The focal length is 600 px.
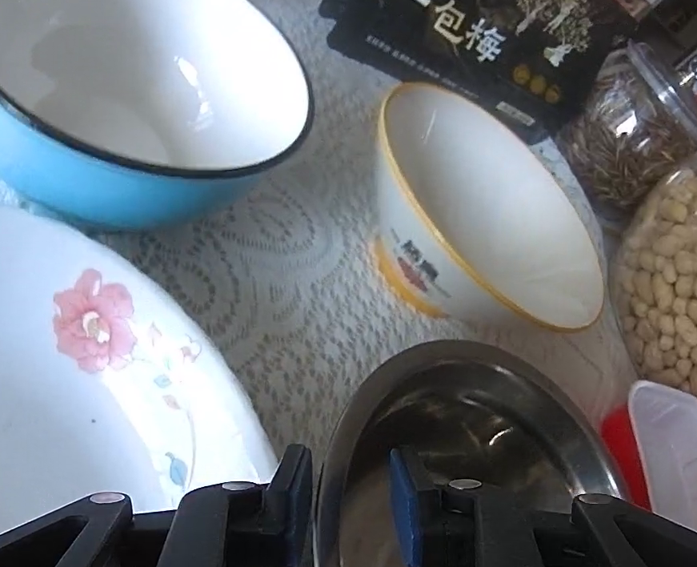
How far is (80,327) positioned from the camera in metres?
0.174

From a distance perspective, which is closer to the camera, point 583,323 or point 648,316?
point 583,323

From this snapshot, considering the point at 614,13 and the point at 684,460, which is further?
the point at 614,13

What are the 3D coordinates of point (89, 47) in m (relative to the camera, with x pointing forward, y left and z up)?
(0.226, 0.111, 0.102)

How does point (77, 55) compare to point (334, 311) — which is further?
point (334, 311)

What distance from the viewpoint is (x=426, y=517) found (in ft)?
0.341

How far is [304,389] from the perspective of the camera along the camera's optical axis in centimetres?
24.1

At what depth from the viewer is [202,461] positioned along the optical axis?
170mm

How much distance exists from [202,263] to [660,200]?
36.5 centimetres

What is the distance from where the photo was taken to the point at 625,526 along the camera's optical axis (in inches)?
3.23

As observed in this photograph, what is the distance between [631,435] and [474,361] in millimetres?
172

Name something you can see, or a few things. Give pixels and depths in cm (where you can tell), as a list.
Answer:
- yellow-rimmed white bowl (490, 210): 35.5 cm
- black packet (484, 10): 42.3 cm
- blue bowl (133, 82): 24.8 cm
- steel bowl (466, 424)
- smaller seed jar (645, 129): 49.6 cm
- clear plastic box (683, 466)

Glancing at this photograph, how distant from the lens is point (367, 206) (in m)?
0.336

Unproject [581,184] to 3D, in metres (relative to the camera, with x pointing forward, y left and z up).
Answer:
(0.537, -0.222, 0.096)

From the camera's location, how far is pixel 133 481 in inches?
6.70

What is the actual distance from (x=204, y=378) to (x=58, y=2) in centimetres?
16.5

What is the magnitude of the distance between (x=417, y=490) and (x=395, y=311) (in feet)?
0.628

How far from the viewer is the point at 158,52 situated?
0.245 metres
